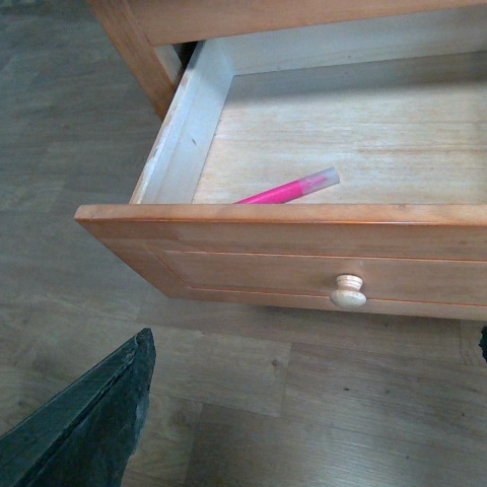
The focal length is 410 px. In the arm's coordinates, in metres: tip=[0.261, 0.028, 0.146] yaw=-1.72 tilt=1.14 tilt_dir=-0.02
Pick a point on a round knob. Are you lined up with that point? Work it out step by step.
Round knob: at (347, 296)
Where the gripper would land, going straight down: (386, 484)
Offset right in the picture ≈ -0.001 m
Offset up in the picture ≈ 0.089 m
Picture right, in the arm's axes = (cos(yaw), sin(yaw)) = (cos(-1.72), sin(-1.72)) = (-0.149, -0.989)
Picture up, in the arm's axes = (-sin(yaw), cos(yaw)) = (0.989, -0.149)
Move = offset right × picture right + offset up × picture up = -0.001 × (-0.149, -0.989) + 0.089 × (0.989, -0.149) = (0.088, -0.012) m
Goal = tip + move = (0.261, 0.028) + (0.088, -0.012) = (0.349, 0.016) m
Distance to move = √(0.088² + (-0.012)²) = 0.089 m
Lined up (within 0.02 m)? 0.089 ≥ 0.02, so no
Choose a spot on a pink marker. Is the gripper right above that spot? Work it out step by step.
Pink marker: at (284, 193)
Where the gripper would land, going straight down: (386, 484)
Offset right in the picture ≈ -0.052 m
Offset up in the picture ≈ 0.210 m
Picture right, in the arm's axes = (cos(yaw), sin(yaw)) = (cos(-1.72), sin(-1.72)) = (-0.149, -0.989)
Picture up, in the arm's axes = (-sin(yaw), cos(yaw)) = (0.989, -0.149)
Move = offset right × picture right + offset up × picture up = -0.052 × (-0.149, -0.989) + 0.210 × (0.989, -0.149) = (0.215, 0.020) m
Goal = tip + move = (0.261, 0.028) + (0.215, 0.020) = (0.476, 0.048) m
Distance to move = √(0.215² + 0.020²) = 0.216 m
Lined up (within 0.02 m)? 0.216 ≥ 0.02, so no
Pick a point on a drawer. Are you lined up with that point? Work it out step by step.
Drawer: at (456, 119)
Where the gripper would land, going straight down: (386, 484)
Offset right in the picture ≈ 0.113 m
Offset up in the picture ≈ 0.279 m
Picture right, in the arm's axes = (cos(yaw), sin(yaw)) = (cos(-1.72), sin(-1.72)) = (-0.149, -0.989)
Picture up, in the arm's axes = (-sin(yaw), cos(yaw)) = (0.989, -0.149)
Move = offset right × picture right + offset up × picture up = 0.113 × (-0.149, -0.989) + 0.279 × (0.989, -0.149) = (0.259, -0.153) m
Goal = tip + move = (0.261, 0.028) + (0.259, -0.153) = (0.520, -0.125) m
Distance to move = √(0.259² + (-0.153)²) = 0.301 m
Lined up (within 0.02 m)? 0.301 ≥ 0.02, so no
